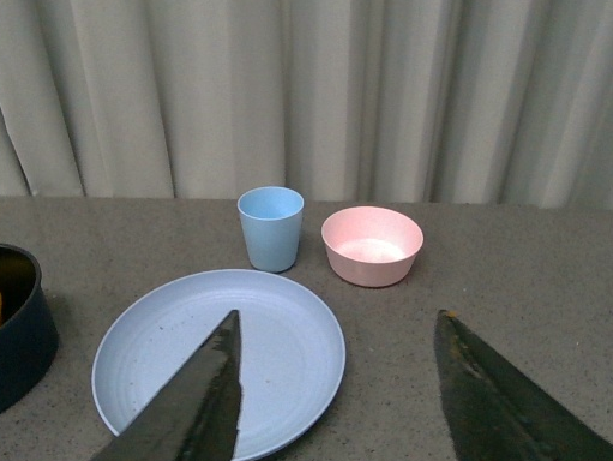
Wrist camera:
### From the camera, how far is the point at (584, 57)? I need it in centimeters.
61.6 cm

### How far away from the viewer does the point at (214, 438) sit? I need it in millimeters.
77 mm

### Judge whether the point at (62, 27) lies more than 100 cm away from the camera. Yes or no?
No

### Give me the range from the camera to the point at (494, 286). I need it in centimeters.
56.1 cm

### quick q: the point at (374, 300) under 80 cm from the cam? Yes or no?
Yes

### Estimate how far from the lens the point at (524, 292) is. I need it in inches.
21.7 in

